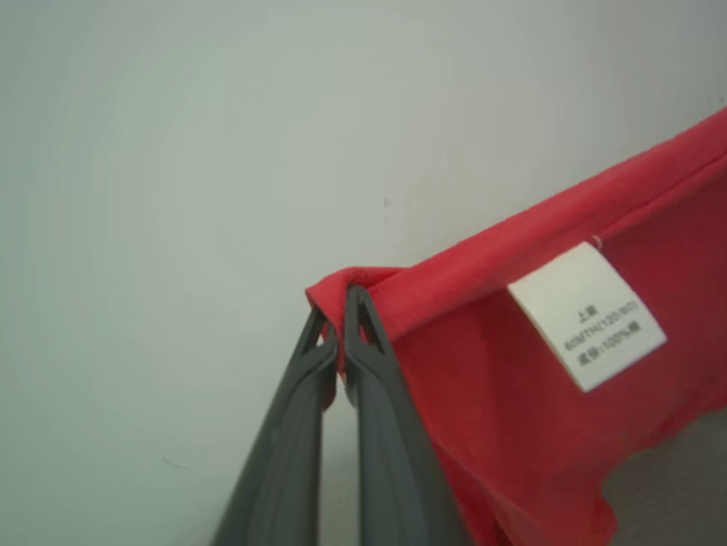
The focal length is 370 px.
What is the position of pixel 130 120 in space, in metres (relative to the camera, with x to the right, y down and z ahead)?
(-0.222, -0.145, 0.331)

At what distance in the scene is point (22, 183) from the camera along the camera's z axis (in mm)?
311

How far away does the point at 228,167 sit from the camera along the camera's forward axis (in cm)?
36.0

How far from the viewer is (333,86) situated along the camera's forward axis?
37.2 centimetres

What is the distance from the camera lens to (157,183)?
34.6 cm

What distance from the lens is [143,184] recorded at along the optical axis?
0.342 m

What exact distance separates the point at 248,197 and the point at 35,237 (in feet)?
0.681

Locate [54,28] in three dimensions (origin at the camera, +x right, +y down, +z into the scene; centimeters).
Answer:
(-28.3, -22.6, 30.7)

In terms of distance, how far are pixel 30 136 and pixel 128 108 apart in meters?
0.093

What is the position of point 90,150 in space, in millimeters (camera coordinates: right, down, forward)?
(-259, -117, 325)

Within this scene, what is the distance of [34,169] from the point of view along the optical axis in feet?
1.027

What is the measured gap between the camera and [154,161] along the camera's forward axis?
342 millimetres

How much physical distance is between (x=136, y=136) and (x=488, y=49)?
369mm

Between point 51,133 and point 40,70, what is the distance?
5.7 centimetres

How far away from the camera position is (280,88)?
36.2 cm

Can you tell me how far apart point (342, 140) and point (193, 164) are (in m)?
0.153

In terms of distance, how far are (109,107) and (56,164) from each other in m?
0.074

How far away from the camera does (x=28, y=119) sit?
1.010 ft
